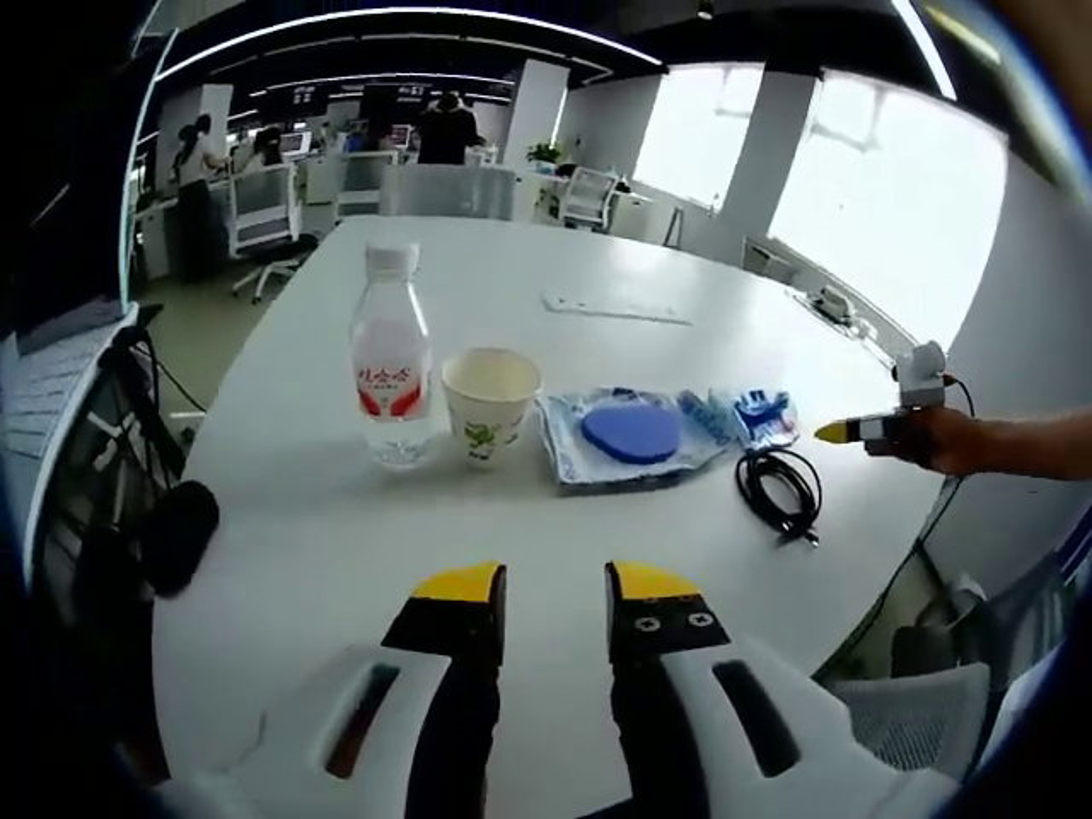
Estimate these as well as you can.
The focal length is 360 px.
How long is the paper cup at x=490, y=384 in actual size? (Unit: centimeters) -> 9.2 cm.
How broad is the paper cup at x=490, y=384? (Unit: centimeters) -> 5.6 cm.
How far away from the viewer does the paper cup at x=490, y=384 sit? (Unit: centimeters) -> 29.0 cm.
